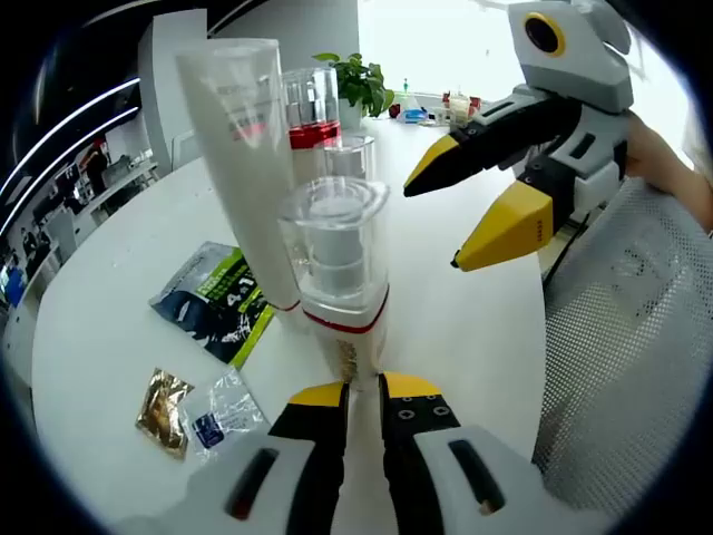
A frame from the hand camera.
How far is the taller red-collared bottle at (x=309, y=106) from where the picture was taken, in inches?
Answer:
4.4 inches
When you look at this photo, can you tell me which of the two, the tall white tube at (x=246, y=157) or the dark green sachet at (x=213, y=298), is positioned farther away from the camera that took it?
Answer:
The dark green sachet
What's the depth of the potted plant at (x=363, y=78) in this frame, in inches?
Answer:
24.8 inches
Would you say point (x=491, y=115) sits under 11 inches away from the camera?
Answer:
Yes
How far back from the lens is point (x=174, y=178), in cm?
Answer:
59.1 centimeters
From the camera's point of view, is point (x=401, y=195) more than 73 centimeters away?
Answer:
No
